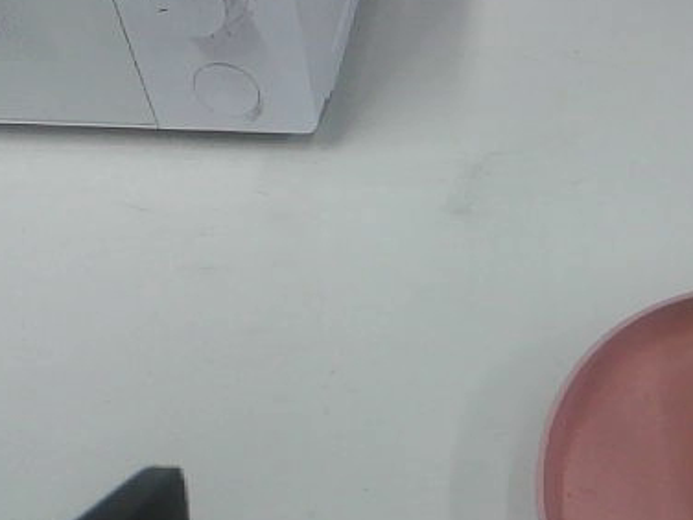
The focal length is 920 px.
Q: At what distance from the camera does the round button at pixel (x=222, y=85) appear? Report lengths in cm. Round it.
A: approximately 50 centimetres
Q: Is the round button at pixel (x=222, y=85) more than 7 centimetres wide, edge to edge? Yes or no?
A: no
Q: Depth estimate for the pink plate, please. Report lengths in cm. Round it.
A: approximately 40 centimetres
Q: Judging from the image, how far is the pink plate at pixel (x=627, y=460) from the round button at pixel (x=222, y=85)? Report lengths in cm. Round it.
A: approximately 29 centimetres
